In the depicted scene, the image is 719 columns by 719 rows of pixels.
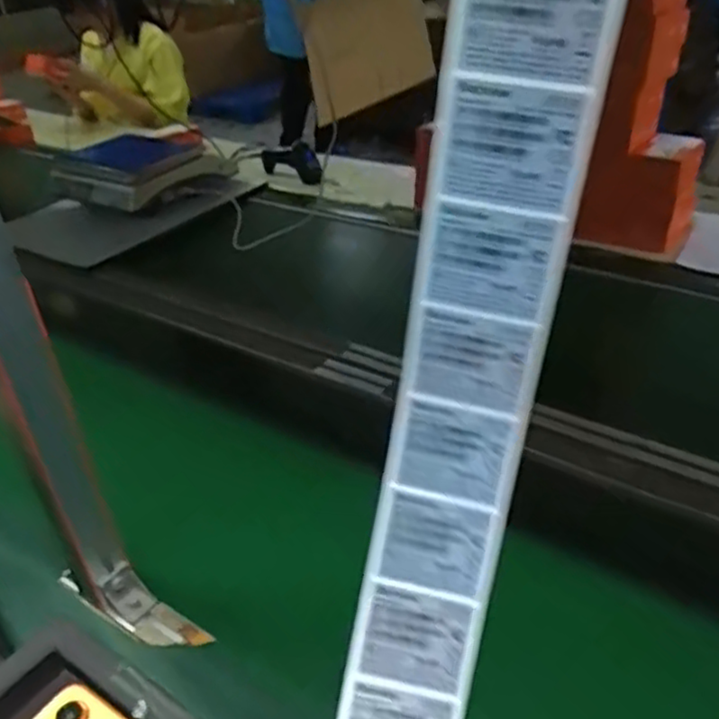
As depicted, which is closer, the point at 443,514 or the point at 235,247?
the point at 443,514

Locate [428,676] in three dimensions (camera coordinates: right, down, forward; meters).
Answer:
(0.026, 0.121, 0.273)

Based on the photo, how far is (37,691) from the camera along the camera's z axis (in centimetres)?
43.8

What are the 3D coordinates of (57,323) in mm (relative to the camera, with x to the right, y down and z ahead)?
(-554, -67, 1321)

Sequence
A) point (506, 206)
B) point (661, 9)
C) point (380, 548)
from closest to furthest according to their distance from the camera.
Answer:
point (506, 206), point (380, 548), point (661, 9)

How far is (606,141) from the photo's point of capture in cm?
119.5

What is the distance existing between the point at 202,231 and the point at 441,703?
139.4 centimetres

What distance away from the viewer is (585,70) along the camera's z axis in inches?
7.85

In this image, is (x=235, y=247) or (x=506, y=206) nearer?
(x=506, y=206)

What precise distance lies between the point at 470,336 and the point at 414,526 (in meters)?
0.08

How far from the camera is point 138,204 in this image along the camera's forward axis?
4.897 ft

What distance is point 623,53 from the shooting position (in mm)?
1113

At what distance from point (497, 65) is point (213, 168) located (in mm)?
1528

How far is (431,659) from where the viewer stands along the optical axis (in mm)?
274

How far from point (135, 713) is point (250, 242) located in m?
1.23

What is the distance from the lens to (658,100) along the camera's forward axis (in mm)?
1237

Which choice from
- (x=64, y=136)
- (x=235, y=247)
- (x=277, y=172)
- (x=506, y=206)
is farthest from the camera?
(x=64, y=136)

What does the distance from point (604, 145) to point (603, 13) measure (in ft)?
3.58

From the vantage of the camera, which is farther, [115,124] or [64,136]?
[115,124]

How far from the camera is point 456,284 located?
24.1 cm

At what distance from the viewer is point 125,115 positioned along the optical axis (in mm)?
2356

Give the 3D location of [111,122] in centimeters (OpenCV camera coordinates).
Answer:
(-80.8, -77.2, 234.7)

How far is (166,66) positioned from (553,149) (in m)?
2.58
